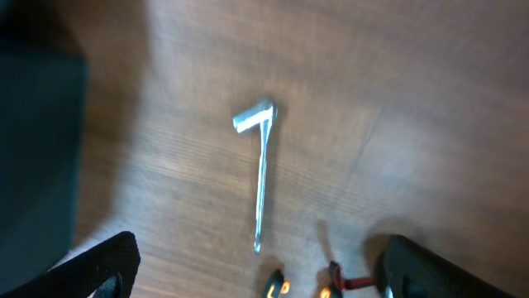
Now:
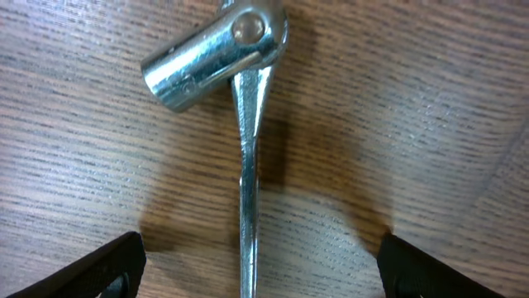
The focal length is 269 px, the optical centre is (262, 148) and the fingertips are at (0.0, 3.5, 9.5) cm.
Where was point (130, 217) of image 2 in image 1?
[210, 178]
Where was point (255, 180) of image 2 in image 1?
[265, 159]
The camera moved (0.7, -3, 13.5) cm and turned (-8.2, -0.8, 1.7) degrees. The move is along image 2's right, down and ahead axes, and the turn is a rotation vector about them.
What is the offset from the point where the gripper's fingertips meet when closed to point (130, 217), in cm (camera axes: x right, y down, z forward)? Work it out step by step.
Match in image 1: (210, 178)
Lens distortion: small
Corrected for the turn = (210, 178) rotated by (8.2, 0.8, -1.7) degrees = (215, 141)
Shift in x = 215 - 130 = 85 px
Pixels from centre = 215 - 262 = -47 px
Depth = (focal length * move right - pixels from centre * move ahead) / shift = (269 * 0.7 - (-47) * 13.5) / 85 = (188.3 - (-634.5)) / 85 = 822.8 / 85 = 9.7 cm
Right of the camera = (x - centre x) * depth / focal length = (130 - 262) * 9.7 / 269 = -4.8 cm
Down from the camera = (y - centre y) * depth / focal length = (217 - 148) * 9.7 / 269 = 2.5 cm
From the fingertips = (right, down, depth) - fingertips = (-4.8, 2.5, 9.7) - (0.0, 3.5, 9.5) = (-4.8, -1.0, 0.2) cm
If I closed now, would that point be between the fingertips? maybe
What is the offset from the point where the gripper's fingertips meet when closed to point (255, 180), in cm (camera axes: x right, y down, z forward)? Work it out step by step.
Match in image 1: (265, 159)
Lens distortion: small
Corrected for the turn = (265, 159) rotated by (8.2, 0.8, -1.7) degrees = (269, 120)
Shift in y = 120 - 180 = -60 px
Pixels from centre = 120 - 148 = -28 px
Depth = (focal length * move down - pixels from centre * move ahead) / shift = (269 * (-3) - (-28) * 13.5) / (-60) = (-807 - (-378)) / (-60) = -429 / (-60) = 7.2 cm
Right of the camera = (x - centre x) * depth / focal length = (255 - 262) * 7.2 / 269 = -0.2 cm
Down from the camera = (y - centre y) * depth / focal length = (180 - 148) * 7.2 / 269 = 0.9 cm
From the fingertips = (right, down, depth) - fingertips = (-0.2, 0.9, 7.2) - (0.0, 3.5, 9.5) = (-0.2, -2.6, -2.3) cm
If I closed now, would that point be between the fingertips? no
